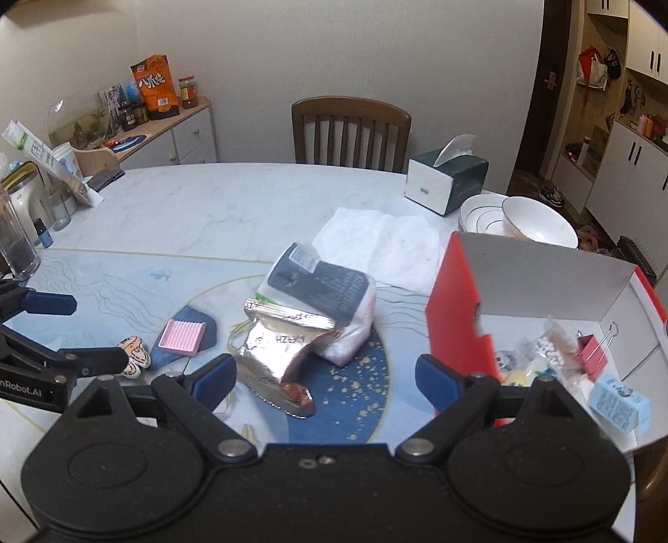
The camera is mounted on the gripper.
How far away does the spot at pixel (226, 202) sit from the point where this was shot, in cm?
49.9 cm
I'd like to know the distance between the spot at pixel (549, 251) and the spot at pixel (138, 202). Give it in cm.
66.2 cm
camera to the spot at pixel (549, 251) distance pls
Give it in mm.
257 mm
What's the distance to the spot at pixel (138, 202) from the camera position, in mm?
516 mm
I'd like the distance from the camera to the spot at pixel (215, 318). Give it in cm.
32.6 cm
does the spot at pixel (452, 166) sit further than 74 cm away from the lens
no
